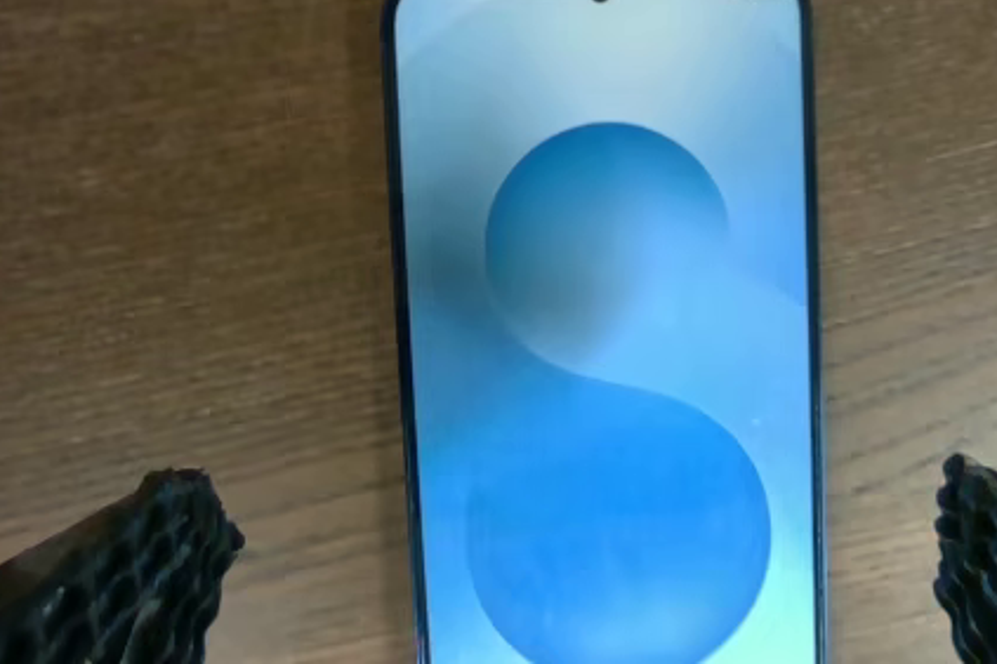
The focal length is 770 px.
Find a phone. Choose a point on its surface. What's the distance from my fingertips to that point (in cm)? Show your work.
Where the fingertips would meet: pixel (580, 512), depth ~ 9.5 cm
Phone: pixel (604, 215), depth ~ 13.3 cm
Forward = object depth - fingertip depth = 13.3 - 9.5 = 3.8 cm
Right of the fingertips ~ 0.4 cm
Down from the fingertips ~ -3.8 cm
Distance = sqrt(forward**2 + right**2 + down**2) = sqrt(3.8**2 + 0.4**2 + (-3.8)**2) = 5.4 cm
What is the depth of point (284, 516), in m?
0.140
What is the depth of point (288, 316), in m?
0.138
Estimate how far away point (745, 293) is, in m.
0.136
